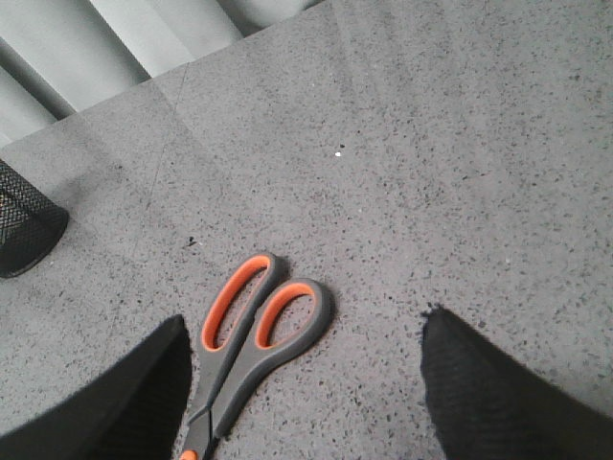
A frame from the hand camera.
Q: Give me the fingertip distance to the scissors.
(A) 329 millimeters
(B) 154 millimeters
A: (B)
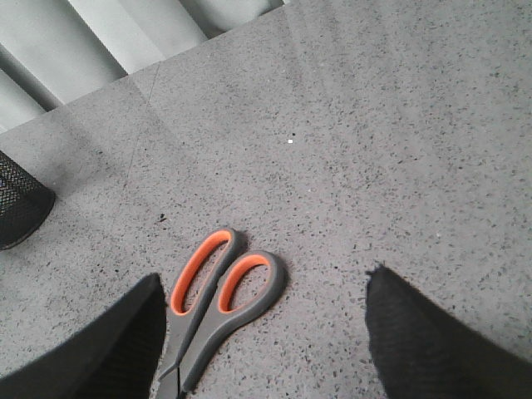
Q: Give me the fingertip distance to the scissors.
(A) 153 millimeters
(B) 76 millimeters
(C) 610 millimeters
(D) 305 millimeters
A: (A)
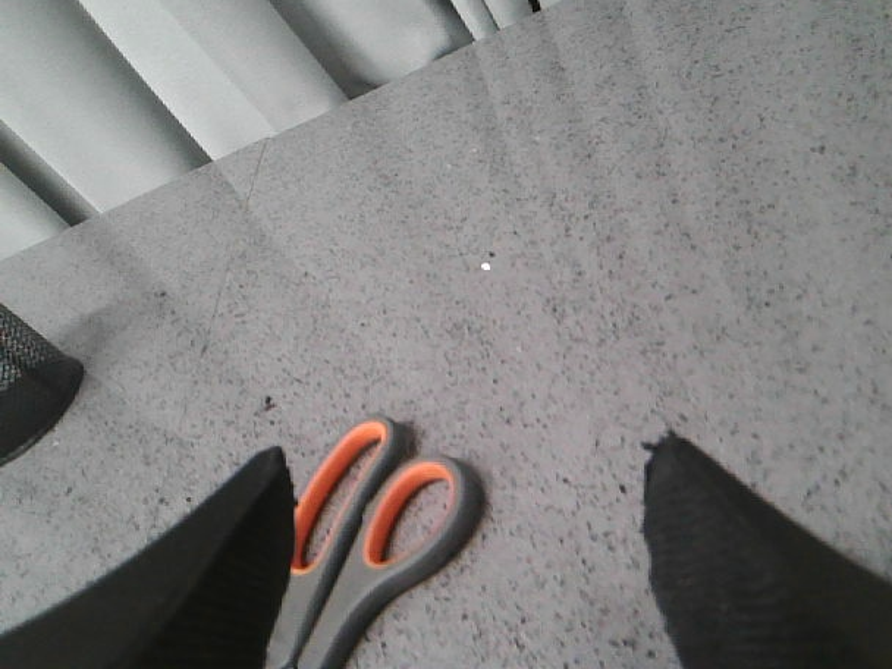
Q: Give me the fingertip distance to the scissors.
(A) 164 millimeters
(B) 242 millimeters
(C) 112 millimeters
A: (A)
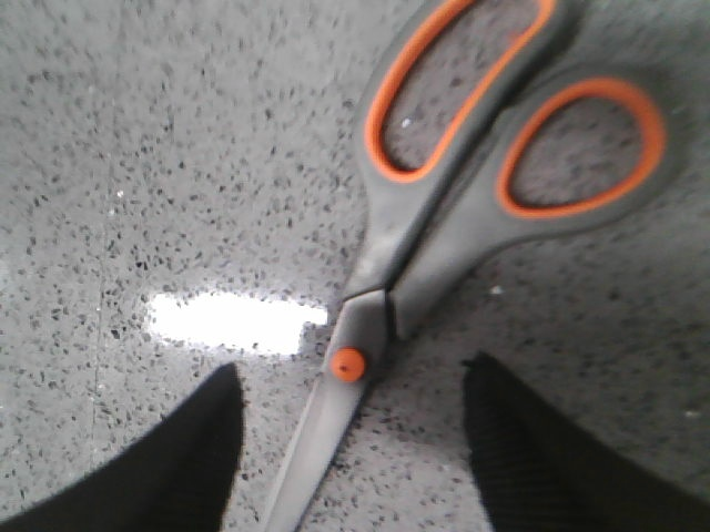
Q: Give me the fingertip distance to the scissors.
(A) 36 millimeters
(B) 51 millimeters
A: (B)
